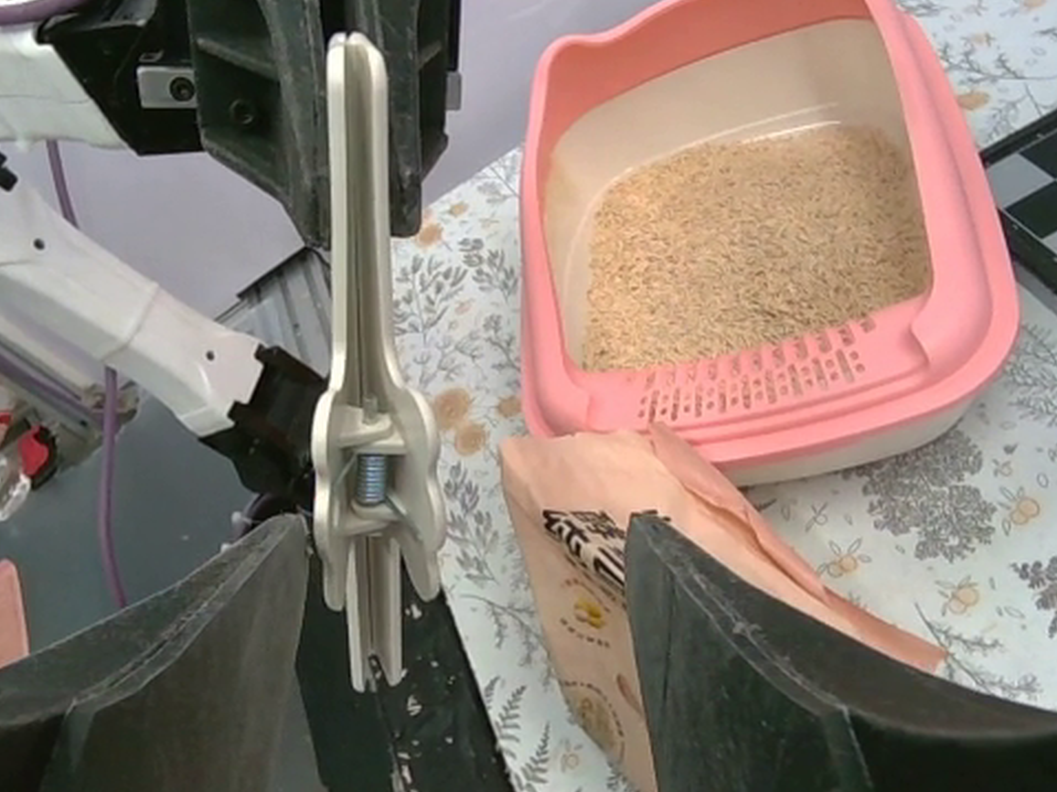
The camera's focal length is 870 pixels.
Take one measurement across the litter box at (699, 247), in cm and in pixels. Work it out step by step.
Physical size ≈ 27.3 cm
Edge pixels: (523, 306), (976, 155)
Size in pixels = √((976 - 523)² + (306 - 155)²) = 478 px
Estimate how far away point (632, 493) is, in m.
0.412
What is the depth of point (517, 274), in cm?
74.8
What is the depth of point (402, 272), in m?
0.825
